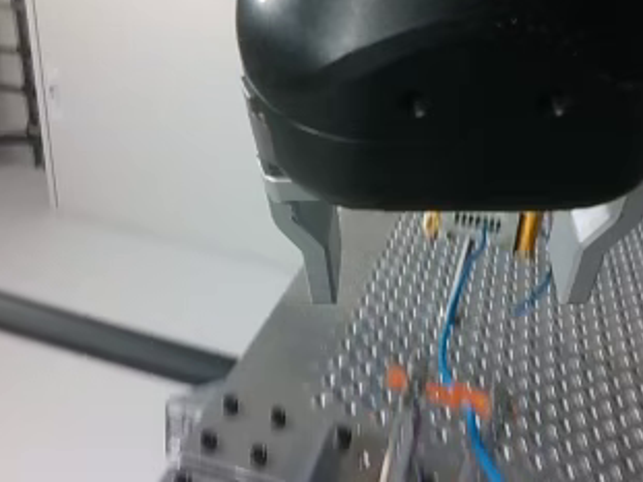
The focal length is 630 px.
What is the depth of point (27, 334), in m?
0.47
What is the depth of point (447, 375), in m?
0.44
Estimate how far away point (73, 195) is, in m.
1.72
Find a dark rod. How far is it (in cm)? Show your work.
Pixel: (19, 317)
Endpoints: (86, 353), (95, 321)
Apparent size = √((95 − 86)² + (353 − 321)²) = 33 px
Actual size ≈ 2.4 cm
Depth = focal length × actual size ÷ apparent size = 630 × 2.4 ÷ 33 = 45.8 cm
